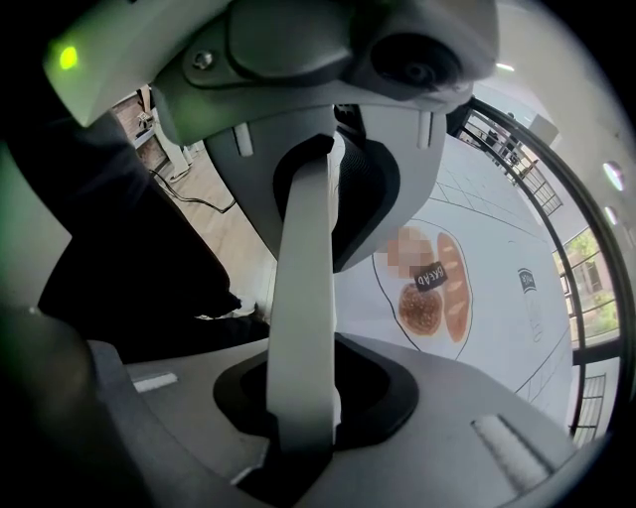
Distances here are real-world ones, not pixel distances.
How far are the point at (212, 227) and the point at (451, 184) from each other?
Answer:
1375mm
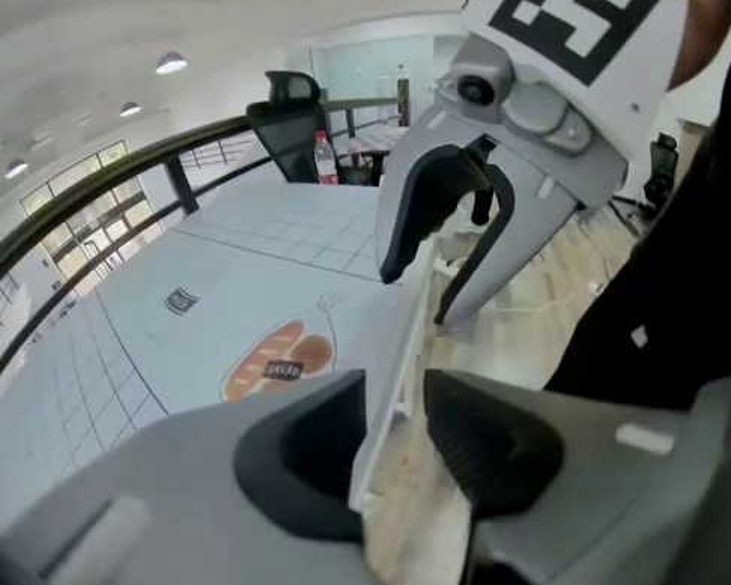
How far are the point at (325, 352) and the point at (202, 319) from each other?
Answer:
214mm
